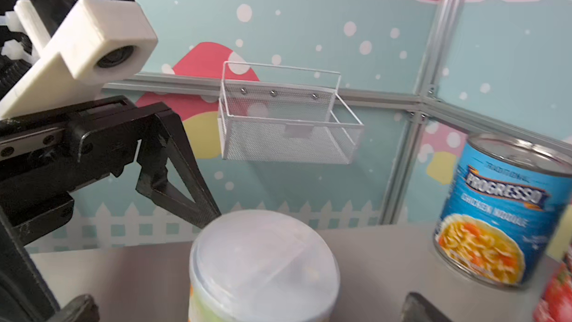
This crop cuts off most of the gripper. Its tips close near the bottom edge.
Relative to the end effector, the Progresso can at column 514, row 184 falls on the right.
Measured along the approach axis, the fingertips are short of the Progresso can at column 514, row 184 by 14.9 centimetres.
